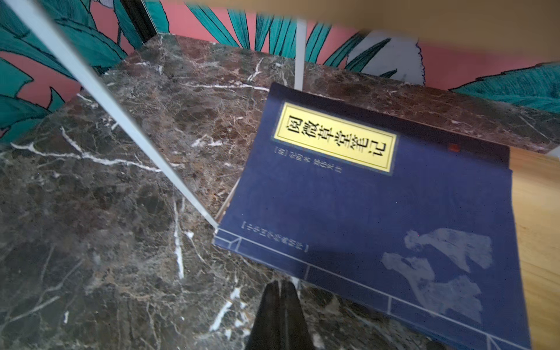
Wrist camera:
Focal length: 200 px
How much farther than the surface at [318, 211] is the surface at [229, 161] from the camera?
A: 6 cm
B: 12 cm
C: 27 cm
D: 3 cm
B
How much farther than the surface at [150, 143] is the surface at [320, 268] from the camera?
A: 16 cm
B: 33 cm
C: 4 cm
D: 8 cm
C
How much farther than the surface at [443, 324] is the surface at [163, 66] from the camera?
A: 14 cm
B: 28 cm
B
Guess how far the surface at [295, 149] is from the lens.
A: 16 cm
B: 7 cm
A
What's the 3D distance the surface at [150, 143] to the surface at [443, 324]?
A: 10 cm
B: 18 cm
B
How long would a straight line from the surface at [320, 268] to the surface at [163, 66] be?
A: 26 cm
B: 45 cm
B
